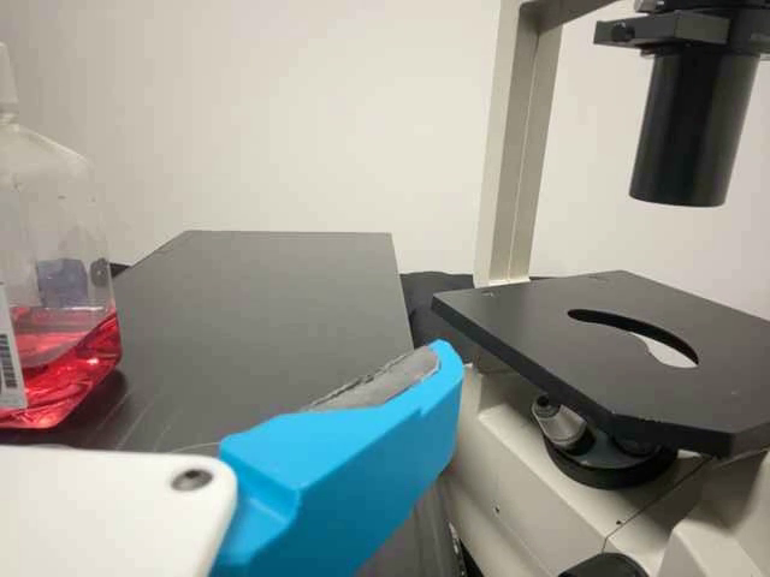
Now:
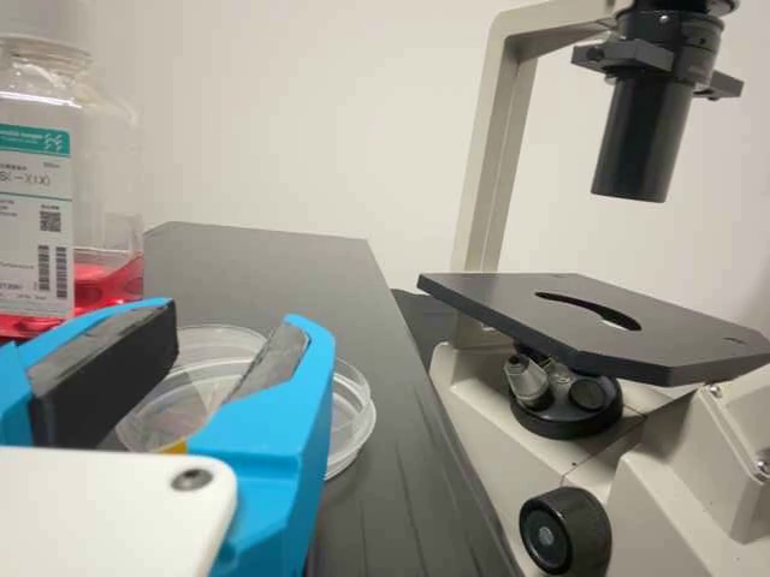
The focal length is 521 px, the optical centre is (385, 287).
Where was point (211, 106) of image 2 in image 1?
[223, 101]
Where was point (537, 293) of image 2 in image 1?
[571, 313]
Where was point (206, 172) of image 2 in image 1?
[225, 171]
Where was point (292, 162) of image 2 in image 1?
[312, 153]
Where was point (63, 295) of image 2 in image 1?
[12, 384]
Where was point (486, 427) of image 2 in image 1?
[518, 467]
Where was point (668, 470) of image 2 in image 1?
[733, 545]
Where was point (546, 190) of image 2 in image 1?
[590, 159]
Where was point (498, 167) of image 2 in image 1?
[522, 160]
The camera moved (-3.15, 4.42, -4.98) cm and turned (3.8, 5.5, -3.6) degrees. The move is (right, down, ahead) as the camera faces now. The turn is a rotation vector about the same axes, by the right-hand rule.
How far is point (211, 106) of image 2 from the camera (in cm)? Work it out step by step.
Same point in image 1: (223, 101)
Lens distortion: small
Corrected for the turn = (223, 101) rotated by (-3.8, -5.5, 3.6) degrees = (182, 122)
Disparity in x = 182 - 211 = -29 px
Pixels from centre = 182 - 385 = -203 px
Depth = (focal length * move right - pixels from centre * move ahead) / disparity = (521 * (-3.15) - (-203) * (-4.98)) / (-29) = (-1641.15 - 1010.94) / (-29) = -2652.09 / (-29) = 91.5 cm
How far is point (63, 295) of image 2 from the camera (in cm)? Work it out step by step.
Same point in image 1: (12, 384)
Lens distortion: small
Corrected for the turn = (12, 384) rotated by (-3.8, -5.5, 3.6) degrees = (-83, 402)
Disparity in x = -83 - 63 = -146 px
Pixels from centre = -83 - 385 = -468 px
Depth = (focal length * move right - pixels from centre * move ahead) / disparity = (521 * (-3.15) - (-468) * (-4.98)) / (-146) = (-1641.15 - 2330.64) / (-146) = -3971.79 / (-146) = 27.2 cm
